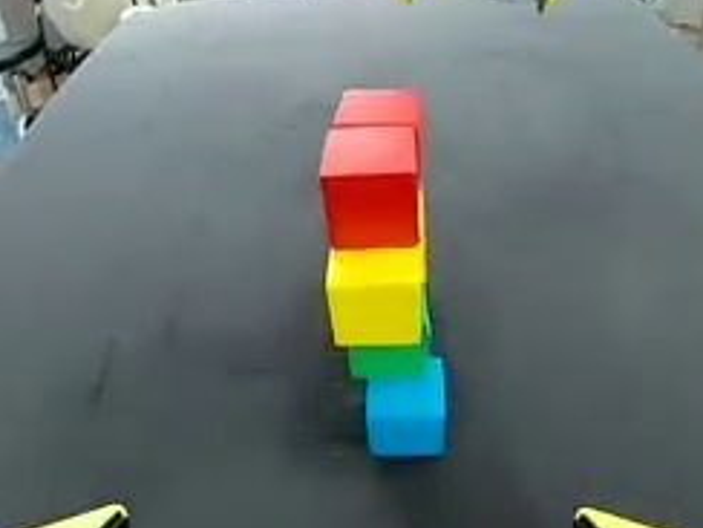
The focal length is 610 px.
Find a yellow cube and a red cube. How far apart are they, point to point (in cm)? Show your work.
Yellow cube: pixel (373, 284), depth ≈ 19.2 cm
Red cube: pixel (367, 165), depth ≈ 18.6 cm
Difference in the image plane ≈ 3.7 cm
Depth difference = 19.2 - 18.6 = 0.6 cm
Distance = √(difference in the image plane² + depth difference²) = √(3.7² + 0.6²) = 3.7 cm
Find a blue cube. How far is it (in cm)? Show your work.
Position in the image: (407, 411)
Edges: (367, 408), (445, 408)
Size in pixels = 445 - 367 = 78 px
Actual size ≈ 3.0 cm
Depth = focal length · actual size / size in pixels = 610 · 3.0 / 78 = 23.5 cm
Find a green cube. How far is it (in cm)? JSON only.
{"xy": [373, 362], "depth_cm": 22.4}
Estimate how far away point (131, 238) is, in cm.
37.0
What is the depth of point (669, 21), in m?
2.181
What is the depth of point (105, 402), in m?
0.276
